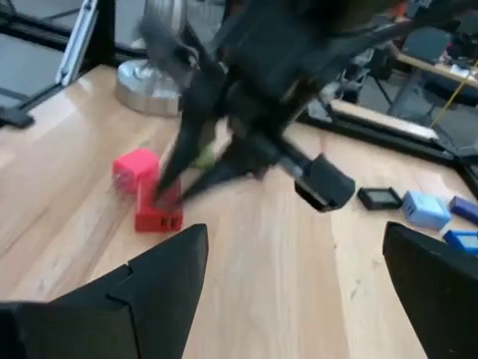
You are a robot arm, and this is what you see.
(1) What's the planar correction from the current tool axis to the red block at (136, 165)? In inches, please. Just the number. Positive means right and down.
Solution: -5.6, 1.8
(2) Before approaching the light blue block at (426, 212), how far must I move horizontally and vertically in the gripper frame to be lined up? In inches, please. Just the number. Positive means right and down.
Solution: 8.4, 5.5
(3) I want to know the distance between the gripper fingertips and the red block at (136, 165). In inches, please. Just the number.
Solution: 10.5
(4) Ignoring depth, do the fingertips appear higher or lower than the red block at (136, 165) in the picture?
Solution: lower
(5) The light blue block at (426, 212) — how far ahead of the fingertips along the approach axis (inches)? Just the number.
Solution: 11.8
